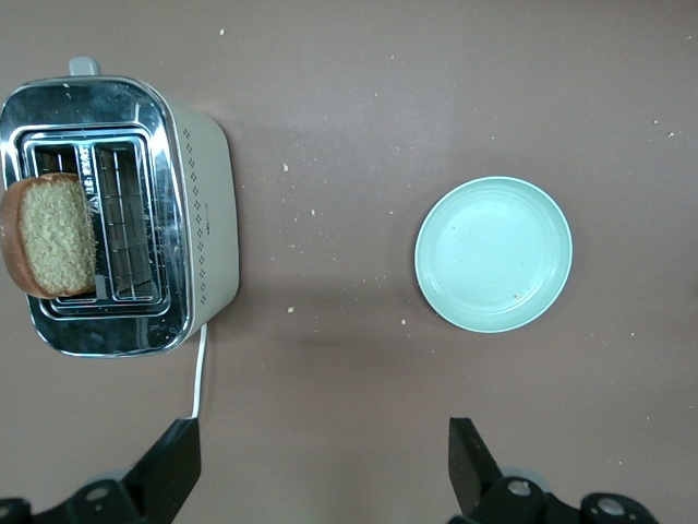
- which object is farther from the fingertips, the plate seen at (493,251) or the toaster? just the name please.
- The plate.
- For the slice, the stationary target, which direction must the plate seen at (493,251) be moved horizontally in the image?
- Left.
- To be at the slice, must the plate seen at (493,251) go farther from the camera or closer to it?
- Closer.
